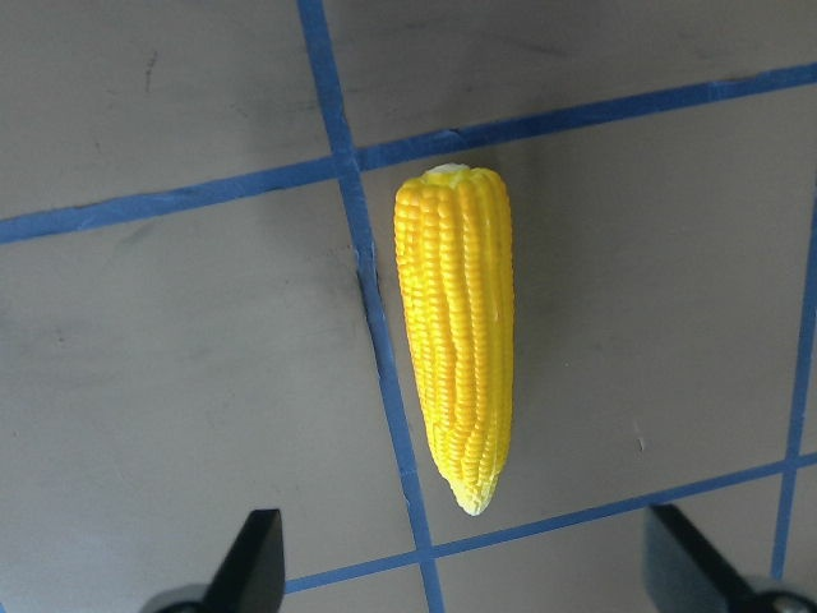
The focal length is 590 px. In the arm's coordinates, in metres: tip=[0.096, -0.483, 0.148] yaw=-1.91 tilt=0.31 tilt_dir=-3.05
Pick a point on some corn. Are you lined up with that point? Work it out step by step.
Corn: at (452, 211)
Spot straight below the gripper: (398, 314)
Offset right in the image ~ 0.018 m
Offset up in the image ~ 0.061 m
Image right, in the arm's axes = (cos(yaw), sin(yaw)) = (cos(-1.91), sin(-1.91)) = (-0.333, -0.943)
Image up, in the arm's axes = (-sin(yaw), cos(yaw)) = (0.943, -0.333)
Move = offset right * image right + offset up * image up = 0.018 * (-0.333, -0.943) + 0.061 * (0.943, -0.333) = (0.052, -0.037) m
Target = tip + move = (0.096, -0.483) + (0.052, -0.037) = (0.148, -0.520) m
Length of the move = sqrt(0.052**2 + (-0.037)**2) = 0.064 m
Lined up (within 0.02 m)? 0.064 >= 0.02, so no
